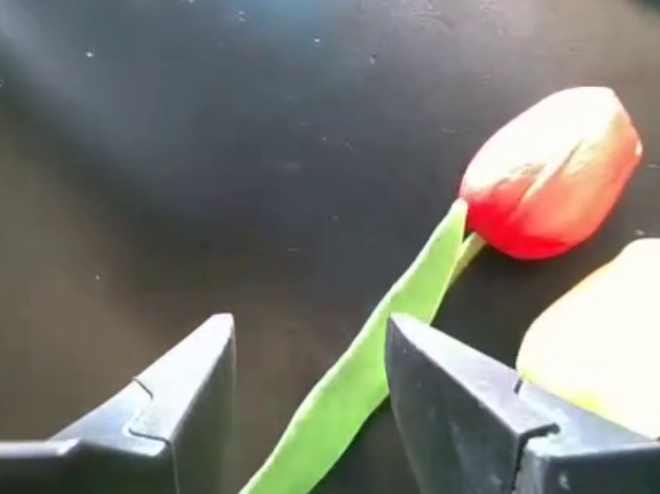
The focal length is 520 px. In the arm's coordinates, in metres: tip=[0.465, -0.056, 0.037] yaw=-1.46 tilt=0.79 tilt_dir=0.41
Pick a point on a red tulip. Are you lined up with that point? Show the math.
Red tulip: at (551, 151)
Spot straight below the gripper: (337, 350)
Error right in the picture ~ 0.053 m
Error up in the picture ~ 0.040 m
Picture right, in the arm's axes = (cos(yaw), sin(yaw)) = (cos(-1.46), sin(-1.46)) = (0.111, -0.994)
Picture up, in the arm's axes = (-sin(yaw), cos(yaw)) = (0.994, 0.111)
Move = error right * picture right + error up * picture up = 0.053 * (0.111, -0.994) + 0.040 * (0.994, 0.111) = (0.046, -0.048) m
Target = tip + move = (0.465, -0.056) + (0.046, -0.048) = (0.511, -0.104) m
Distance to move = sqrt(0.046**2 + (-0.048)**2) = 0.066 m
Lined up (within 0.02 m)? 0.066 >= 0.02, so no
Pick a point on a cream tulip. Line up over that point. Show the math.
Cream tulip: at (623, 336)
Spot straight below the gripper: (337, 350)
Error right in the picture ~ 0.058 m
Error up in the picture ~ -0.002 m
Picture right, in the arm's axes = (cos(yaw), sin(yaw)) = (cos(-1.46), sin(-1.46)) = (0.111, -0.994)
Picture up, in the arm's axes = (-sin(yaw), cos(yaw)) = (0.994, 0.111)
Move = error right * picture right + error up * picture up = 0.058 * (0.111, -0.994) + (-0.002) * (0.994, 0.111) = (0.004, -0.058) m
Target = tip + move = (0.465, -0.056) + (0.004, -0.058) = (0.469, -0.114) m
Distance to move = sqrt(0.004**2 + (-0.058)**2) = 0.058 m
Lined up to begin with (within 0.02 m)? 0.058 >= 0.02, so no
